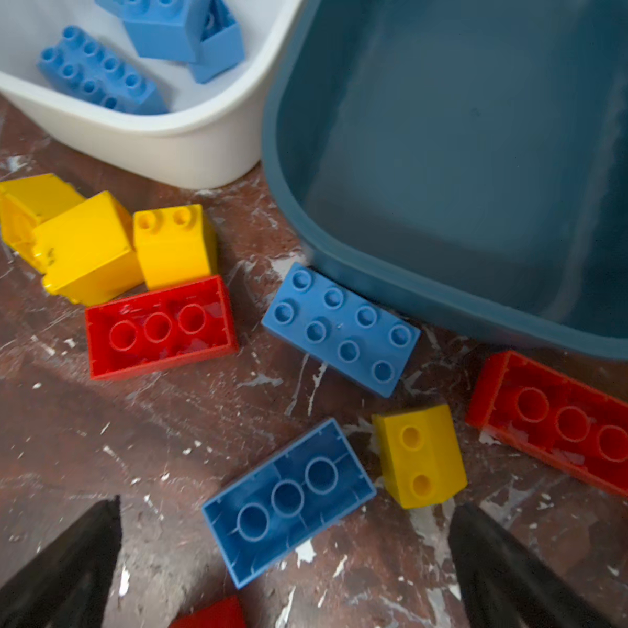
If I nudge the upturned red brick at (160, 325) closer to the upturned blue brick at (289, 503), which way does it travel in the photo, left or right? right
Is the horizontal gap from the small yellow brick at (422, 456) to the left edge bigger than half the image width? yes
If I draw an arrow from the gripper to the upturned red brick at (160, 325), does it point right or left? left
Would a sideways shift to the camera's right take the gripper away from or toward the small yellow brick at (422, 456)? toward
